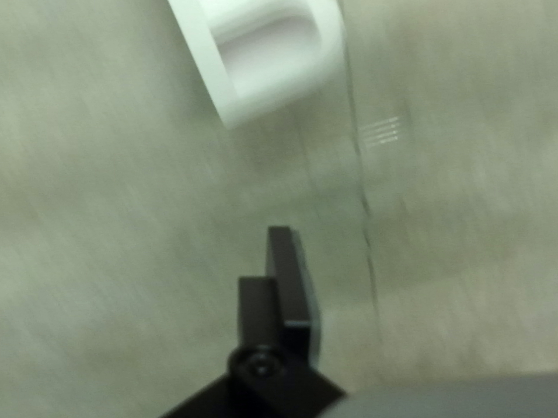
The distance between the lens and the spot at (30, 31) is twenty-three centimetres.
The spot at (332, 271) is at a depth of thirty-four centimetres.
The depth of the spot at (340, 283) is thirty-four centimetres.
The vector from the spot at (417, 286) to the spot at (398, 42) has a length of fifteen centimetres.
